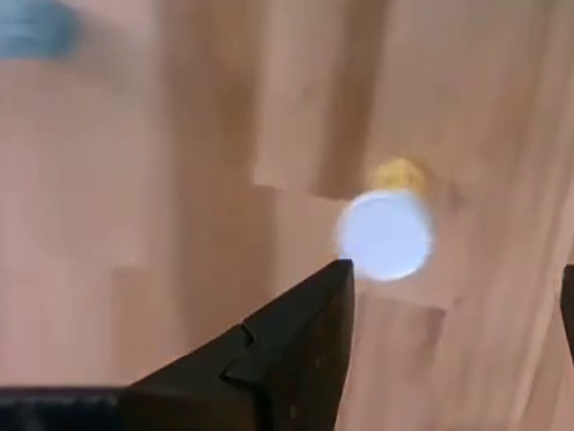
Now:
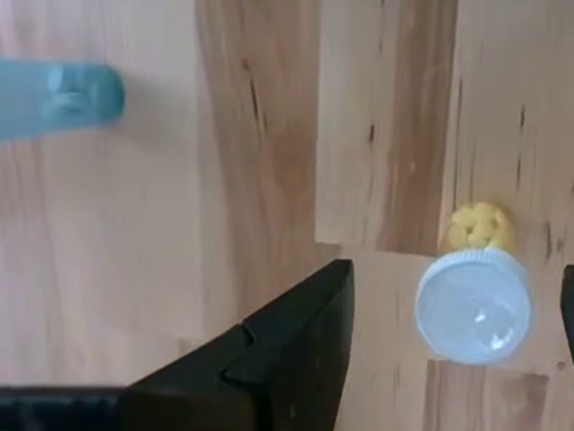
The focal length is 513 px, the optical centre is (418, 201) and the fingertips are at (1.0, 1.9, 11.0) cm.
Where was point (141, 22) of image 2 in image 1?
out of view
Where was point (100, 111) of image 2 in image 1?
[51, 44]
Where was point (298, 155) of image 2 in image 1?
[242, 105]
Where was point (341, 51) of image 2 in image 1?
[287, 16]
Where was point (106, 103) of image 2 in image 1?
[59, 37]
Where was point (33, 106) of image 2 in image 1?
out of view
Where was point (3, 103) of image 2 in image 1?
out of view
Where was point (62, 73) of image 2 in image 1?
[19, 3]
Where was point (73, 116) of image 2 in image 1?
[25, 46]
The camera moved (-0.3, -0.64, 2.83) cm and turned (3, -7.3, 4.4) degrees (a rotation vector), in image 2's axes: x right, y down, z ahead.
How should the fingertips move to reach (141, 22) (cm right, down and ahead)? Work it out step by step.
In image 1: out of view, so can't triangulate
Depth ≈ 17.3 cm
Right of the camera ≈ -9.5 cm
Down from the camera ≈ -6.1 cm
From the fingertips = (right, down, depth) - fingertips = (-9.5, -6.1, 17.3) - (1.0, 1.9, 11.0) = (-10.5, -8.0, 6.3) cm
If I closed now, would that point be between the fingertips? no
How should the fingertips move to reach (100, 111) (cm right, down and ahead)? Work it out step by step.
In image 1: (51, 44)
Lens distortion: small
Corrected for the turn = (51, 44) rotated by (-3, 7.3, -4.4) degrees = (137, 107)
Disparity in x = 137 - 100 = 37 px
Pixels from centre = 137 - 418 = -281 px
Depth = (focal length * move right - pixels from centre * move ahead) / disparity = (513 * (-0.3) - (-281) * 2.83) / 37 = (-153.9 - (-795.23)) / 37 = 641.33 / 37 = 17.3 cm
Right of the camera ≈ -10.9 cm
Down from the camera ≈ -3.1 cm
From the fingertips = (right, down, depth) - fingertips = (-10.9, -3.1, 17.3) - (1.0, 1.9, 11.0) = (-11.9, -5.0, 6.3) cm
If I closed now, would that point be between the fingertips? no
